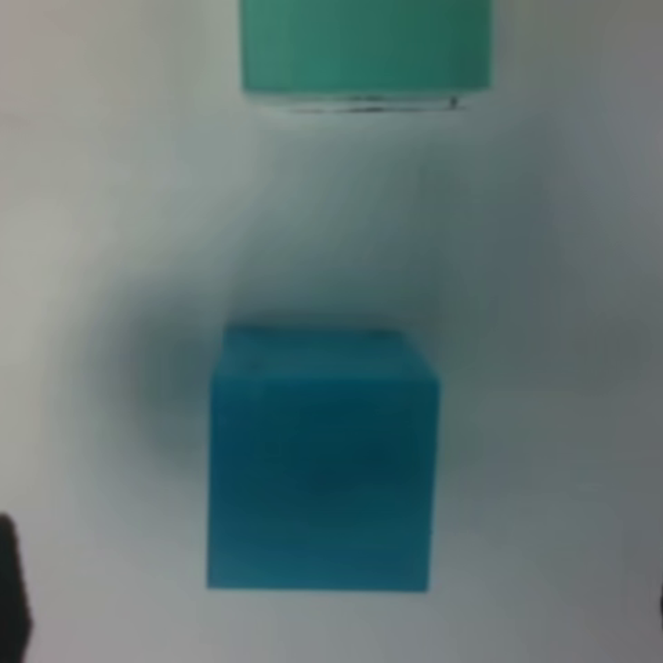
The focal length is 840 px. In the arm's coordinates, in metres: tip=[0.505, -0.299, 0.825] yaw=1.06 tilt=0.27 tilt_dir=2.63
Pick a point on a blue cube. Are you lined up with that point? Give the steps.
Blue cube: pixel (321, 457)
Spot straight below the gripper: (319, 492)
Gap right in the image: about 0.000 m
Gap up in the image: about 0.006 m
Image right, in the arm's axes = (cos(yaw), sin(yaw)) = (cos(1.06), sin(1.06)) = (0.489, 0.872)
Image up, in the arm's axes = (-sin(yaw), cos(yaw)) = (-0.872, 0.489)
Move = gap right * image right + gap up * image up = 0.000 * (0.489, 0.872) + 0.006 * (-0.872, 0.489) = (-0.005, 0.003) m
New position = tip + move = (0.505, -0.299) + (-0.005, 0.003) = (0.500, -0.296) m
Distance to move = sqrt((-0.005)^2 + 0.003^2) = 0.006 m
Lined up (within 0.02 m)? 0.006 < 0.02, so yes
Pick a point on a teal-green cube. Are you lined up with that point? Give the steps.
Teal-green cube: pixel (365, 46)
Spot straight below the gripper: (319, 492)
Gap right in the image: about 0.006 m
Gap up in the image: about 0.072 m
Image right, in the arm's axes = (cos(yaw), sin(yaw)) = (cos(1.06), sin(1.06)) = (0.489, 0.872)
Image up, in the arm's axes = (-sin(yaw), cos(yaw)) = (-0.872, 0.489)
Move = gap right * image right + gap up * image up = 0.006 * (0.489, 0.872) + 0.072 * (-0.872, 0.489) = (-0.060, 0.040) m
New position = tip + move = (0.505, -0.299) + (-0.060, 0.040) = (0.445, -0.259) m
Distance to move = sqrt((-0.060)^2 + 0.040^2) = 0.072 m
Lined up (within 0.02 m)? 0.072 >= 0.02, so no
